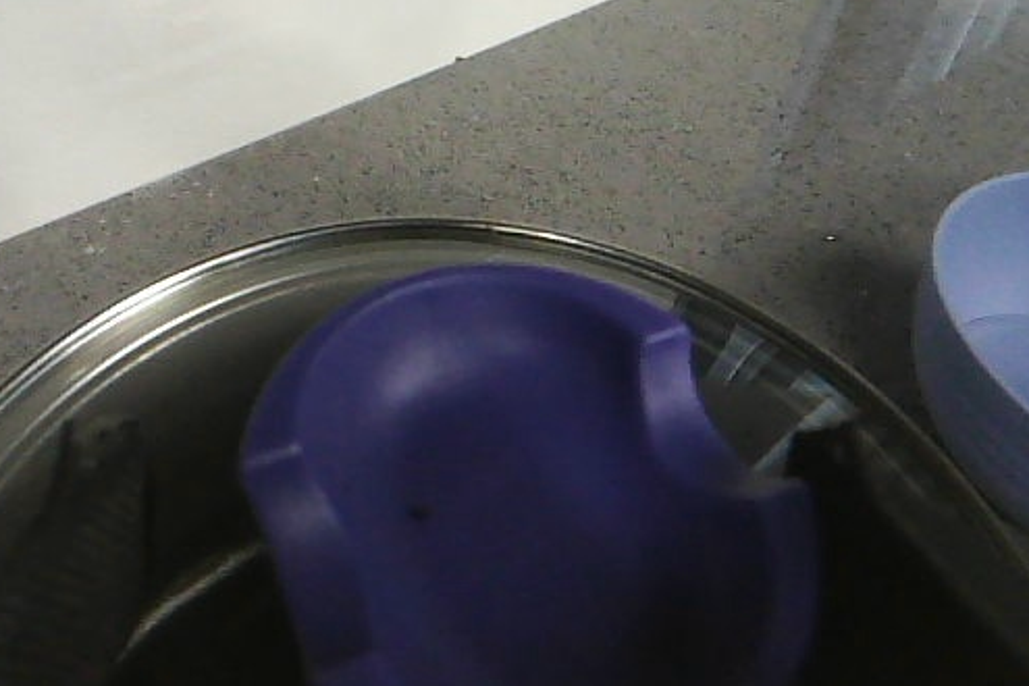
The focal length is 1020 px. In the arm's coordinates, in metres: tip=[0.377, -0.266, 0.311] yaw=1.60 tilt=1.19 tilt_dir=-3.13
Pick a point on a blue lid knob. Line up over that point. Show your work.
Blue lid knob: at (524, 520)
Spot straight below the gripper: (469, 497)
Offset right in the image ≈ 0.007 m
Offset up in the image ≈ -0.003 m
Image right, in the arm's axes = (cos(yaw), sin(yaw)) = (cos(1.60), sin(1.60)) = (-0.029, 1.000)
Image up, in the arm's axes = (-sin(yaw), cos(yaw)) = (-1.000, -0.029)
Move = offset right × image right + offset up × image up = 0.007 × (-0.029, 1.000) + (-0.003) × (-1.000, -0.029) = (0.003, 0.007) m
New position = tip + move = (0.377, -0.266) + (0.003, 0.007) = (0.380, -0.259) m
Distance to move = √(0.003² + 0.007²) = 0.008 m
Lined up already (within 0.02 m)? 0.008 < 0.02, so yes
